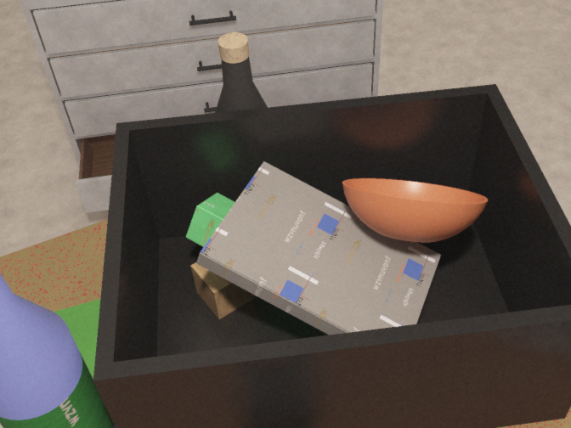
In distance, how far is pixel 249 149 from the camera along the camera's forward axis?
29.62 inches

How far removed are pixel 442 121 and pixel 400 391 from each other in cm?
30.9

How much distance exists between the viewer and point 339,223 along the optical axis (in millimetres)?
720

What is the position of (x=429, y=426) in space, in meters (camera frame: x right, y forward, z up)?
(0.131, 0.638, -0.194)

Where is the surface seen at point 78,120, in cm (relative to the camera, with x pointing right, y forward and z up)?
(-55.0, 188.4, 25.0)

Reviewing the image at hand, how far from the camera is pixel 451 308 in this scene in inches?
29.42

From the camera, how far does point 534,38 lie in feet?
8.648

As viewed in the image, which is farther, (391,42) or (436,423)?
(391,42)

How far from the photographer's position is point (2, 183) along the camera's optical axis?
2.226 metres

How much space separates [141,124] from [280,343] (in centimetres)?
30.4

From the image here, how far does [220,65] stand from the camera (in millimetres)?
1788

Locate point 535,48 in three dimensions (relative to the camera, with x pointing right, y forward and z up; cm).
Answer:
(93.2, 259.0, 61.6)

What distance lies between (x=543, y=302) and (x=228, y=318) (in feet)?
1.054

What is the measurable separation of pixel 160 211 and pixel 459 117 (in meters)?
0.349

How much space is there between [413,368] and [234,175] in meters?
0.317

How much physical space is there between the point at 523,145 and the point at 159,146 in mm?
367

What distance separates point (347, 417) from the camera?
0.606 m

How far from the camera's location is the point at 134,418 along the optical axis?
56.6cm

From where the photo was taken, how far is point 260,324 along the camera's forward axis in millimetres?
746

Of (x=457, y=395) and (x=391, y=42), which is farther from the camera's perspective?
(x=391, y=42)

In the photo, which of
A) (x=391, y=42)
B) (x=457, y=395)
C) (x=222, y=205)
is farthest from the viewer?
(x=391, y=42)

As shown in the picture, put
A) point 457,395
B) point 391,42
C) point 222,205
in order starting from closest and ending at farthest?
1. point 457,395
2. point 222,205
3. point 391,42
